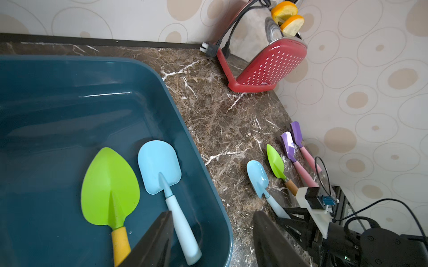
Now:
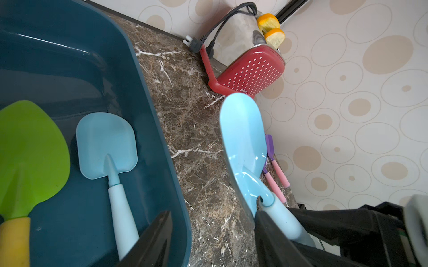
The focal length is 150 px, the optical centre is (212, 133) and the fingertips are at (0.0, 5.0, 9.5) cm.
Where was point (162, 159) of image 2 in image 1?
[199, 169]
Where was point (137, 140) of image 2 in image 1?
[178, 158]
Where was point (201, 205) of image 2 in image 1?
[235, 201]
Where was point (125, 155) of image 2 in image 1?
[172, 171]
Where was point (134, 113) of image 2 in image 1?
[172, 136]
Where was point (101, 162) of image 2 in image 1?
[157, 180]
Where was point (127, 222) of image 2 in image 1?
[183, 223]
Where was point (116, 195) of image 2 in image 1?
[172, 204]
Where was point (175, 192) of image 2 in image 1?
[213, 195]
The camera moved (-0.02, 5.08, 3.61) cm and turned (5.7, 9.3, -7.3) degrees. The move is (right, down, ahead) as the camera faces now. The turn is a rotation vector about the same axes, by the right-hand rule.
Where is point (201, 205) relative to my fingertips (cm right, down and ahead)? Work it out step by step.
Same point in image 1: (235, 201)
Lens distortion: small
Without the rotation = (235, 201) rotated by (-5.7, -9.3, 7.3) degrees = (201, 220)
Shift in y = 220 - 205 = 15 px
Pixels from centre = 220 - 133 = 87 px
Depth = (focal length * move down - pixels from centre * move ahead) / shift = (150 * 5.08 - 87 * 3.61) / 15 = (762 - 314.07) / 15 = 447.93 / 15 = 29.9 cm
Right of the camera ~ -2.2 cm
Down from the camera ~ 13.6 cm
Offset = (right, down, depth) - fingertips = (-2.2, 13.6, 29.9) - (0.0, 5.0, 9.5) = (-2.2, 8.6, 20.4) cm
Would the fingertips close on that exact spot? no
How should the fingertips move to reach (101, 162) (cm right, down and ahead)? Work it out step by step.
Same point in image 1: (157, 180)
Lens distortion: small, but non-square pixels can throw off triangulation
Depth by eye ~ 20.1 cm
Right of the camera ~ -14.9 cm
Down from the camera ~ 3.7 cm
Offset = (right, down, depth) - fingertips = (-14.9, 3.7, 20.1) - (0.0, 5.0, 9.5) = (-14.9, -1.3, 10.6) cm
Would the fingertips close on that exact spot? no
